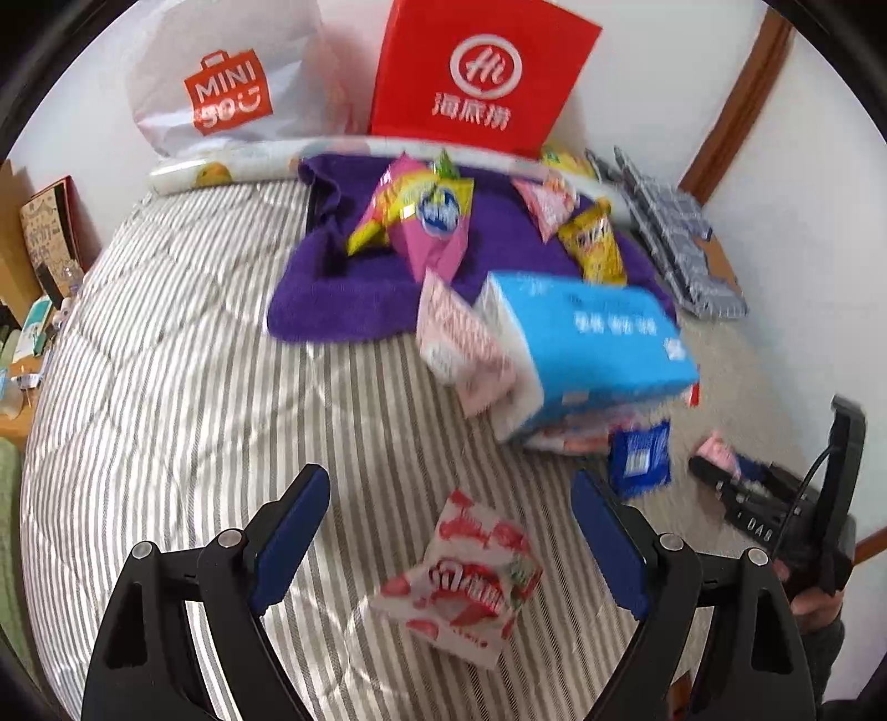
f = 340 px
[request] If you crop this photo a little at a time from the top edge, which of the red-and-white strawberry packet at pixel x=463, y=577 or the blue tissue pack gets cut off first?
[reply] The blue tissue pack.
[request] If the yellow-pink packet at pixel x=421, y=217 is struck on the side facing away from the yellow packet at pixel x=593, y=244, which way does it get knocked from the camera's view, left or right?
[reply] Right.
[request] Drag the blue tissue pack horizontally toward the nearest side edge of the frame. Which of its sides is at the front, left or right?
[reply] Right.
[request] If the yellow-pink packet at pixel x=421, y=217 rolls and bumps the yellow packet at pixel x=593, y=244, does the yellow packet at pixel x=593, y=244 get pushed left or right as the camera sees it?
[reply] Right.
[request] If you ran np.flipud on the photo, which side would the blue tissue pack appear on, right or left?
[reply] Right.
